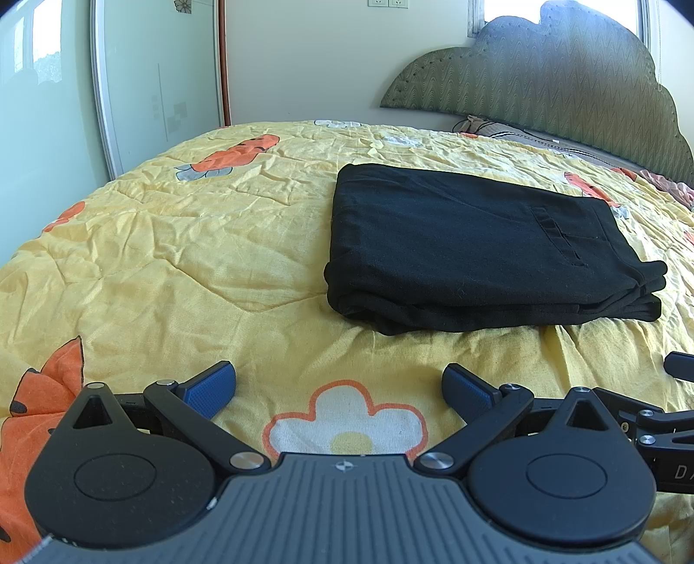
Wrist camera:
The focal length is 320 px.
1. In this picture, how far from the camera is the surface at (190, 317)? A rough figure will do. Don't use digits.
seventeen centimetres
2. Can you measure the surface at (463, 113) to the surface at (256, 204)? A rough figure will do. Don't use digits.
one hundred thirty centimetres
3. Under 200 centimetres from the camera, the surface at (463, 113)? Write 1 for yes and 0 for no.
1
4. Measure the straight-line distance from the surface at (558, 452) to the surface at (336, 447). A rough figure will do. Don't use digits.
eight centimetres
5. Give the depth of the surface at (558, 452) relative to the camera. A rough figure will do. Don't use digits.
six centimetres
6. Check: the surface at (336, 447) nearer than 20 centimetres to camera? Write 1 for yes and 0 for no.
1
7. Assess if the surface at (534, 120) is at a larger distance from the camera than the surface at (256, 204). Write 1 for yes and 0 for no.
1
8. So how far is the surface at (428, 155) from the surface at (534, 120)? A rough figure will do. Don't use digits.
one hundred seventeen centimetres
